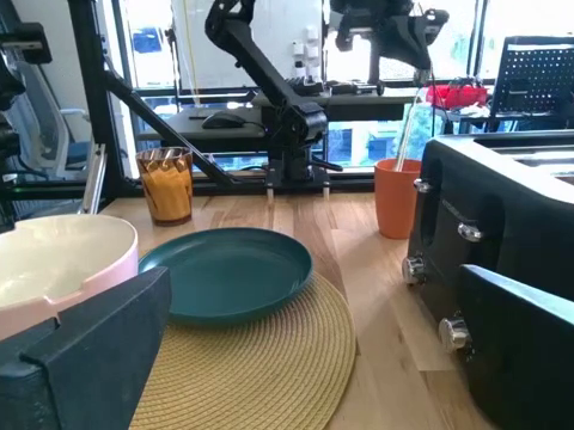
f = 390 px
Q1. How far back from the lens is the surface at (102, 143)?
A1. Roughly 72.4 cm from the viewpoint.

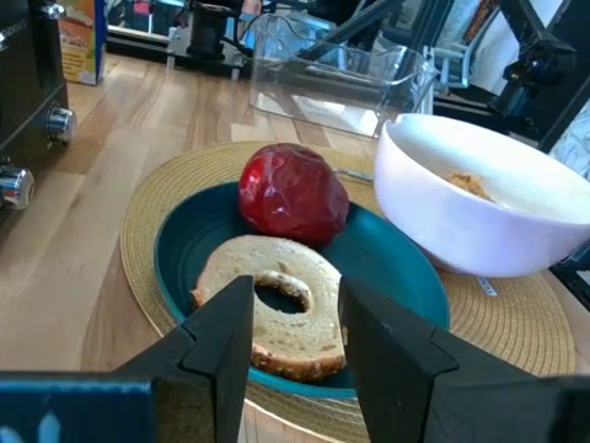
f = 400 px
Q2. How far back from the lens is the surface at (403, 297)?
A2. Roughly 29.5 cm from the viewpoint.

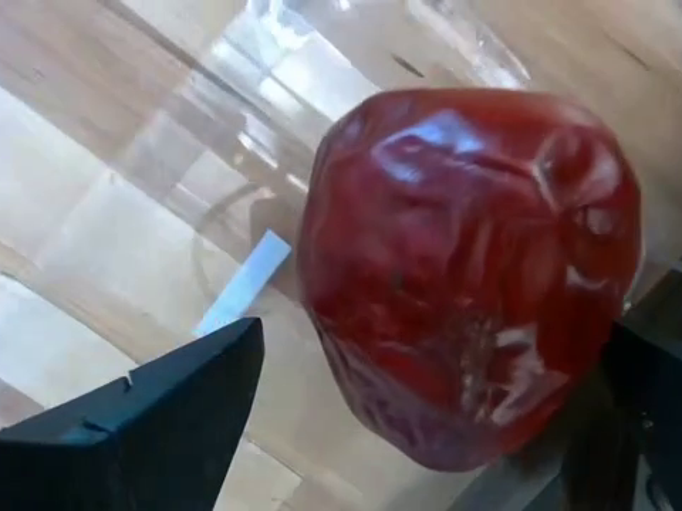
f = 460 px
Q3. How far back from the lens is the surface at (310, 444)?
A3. Roughly 16.3 cm from the viewpoint.

